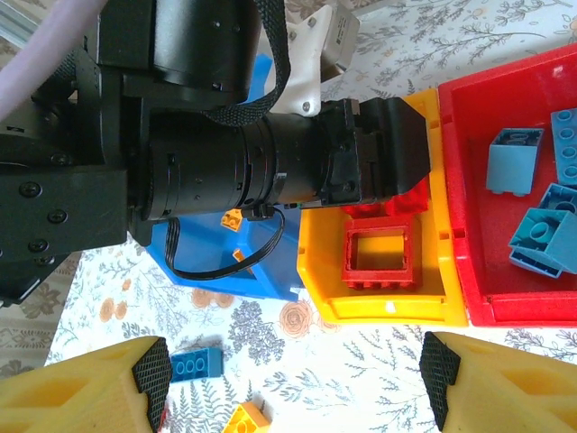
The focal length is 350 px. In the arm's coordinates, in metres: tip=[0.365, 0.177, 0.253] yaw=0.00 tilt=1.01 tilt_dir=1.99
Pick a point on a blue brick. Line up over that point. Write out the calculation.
Blue brick: pixel (514, 152)
Where the gripper would land: (462, 369)
Offset right in the picture ≈ 0.076 m
Offset up in the picture ≈ 0.148 m
Picture right, in the arm's axes = (cos(yaw), sin(yaw)) = (cos(0.00), sin(0.00)) = (1.000, 0.000)
Picture up, in the arm's axes = (-sin(yaw), cos(yaw)) = (0.000, 1.000)
Move = offset right · picture right + offset up · picture up = 0.076 · (1.000, 0.000) + 0.148 · (0.000, 1.000) = (0.076, 0.148) m
Goal = tip + move = (0.365, 0.177) + (0.076, 0.148) = (0.441, 0.325) m
Length of the move = √(0.076² + 0.148²) = 0.166 m
Lined up to begin with (within 0.02 m)? 0.166 ≥ 0.02, so no
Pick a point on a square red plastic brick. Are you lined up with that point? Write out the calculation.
Square red plastic brick: pixel (377, 274)
Where the gripper would land: (462, 369)
Offset right in the picture ≈ -0.046 m
Offset up in the picture ≈ 0.076 m
Picture right, in the arm's axes = (cos(yaw), sin(yaw)) = (cos(0.00), sin(0.00)) = (1.000, 0.000)
Picture up, in the arm's axes = (-sin(yaw), cos(yaw)) = (0.000, 1.000)
Move = offset right · picture right + offset up · picture up = -0.046 · (1.000, 0.000) + 0.076 · (0.000, 1.000) = (-0.046, 0.076) m
Goal = tip + move = (0.365, 0.177) + (-0.046, 0.076) = (0.319, 0.253) m
Length of the move = √((-0.046)² + 0.076²) = 0.089 m
Lined up (within 0.02 m)? 0.089 ≥ 0.02, so no
